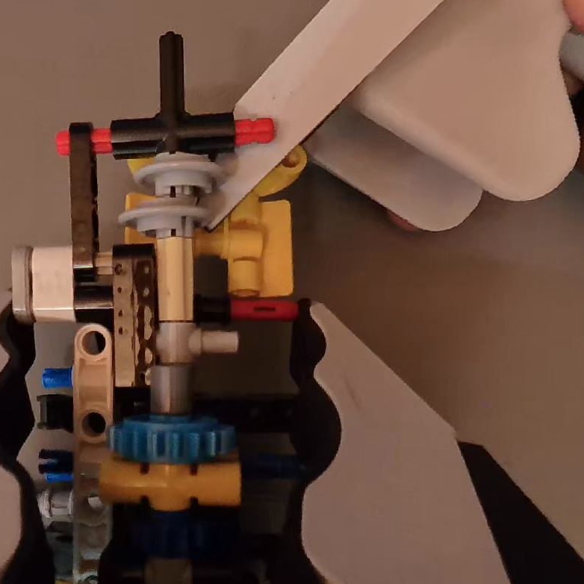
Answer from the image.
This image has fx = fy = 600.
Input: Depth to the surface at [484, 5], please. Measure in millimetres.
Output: Approximately 139 millimetres.
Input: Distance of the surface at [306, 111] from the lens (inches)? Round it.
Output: 5 inches, roughly.
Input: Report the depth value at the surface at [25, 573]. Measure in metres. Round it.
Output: 0.06 metres from the camera.
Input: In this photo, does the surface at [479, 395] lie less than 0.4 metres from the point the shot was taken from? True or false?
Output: true
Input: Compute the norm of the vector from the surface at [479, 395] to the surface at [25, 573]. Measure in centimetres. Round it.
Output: 15 centimetres
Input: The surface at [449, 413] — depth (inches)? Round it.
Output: Around 7 inches.
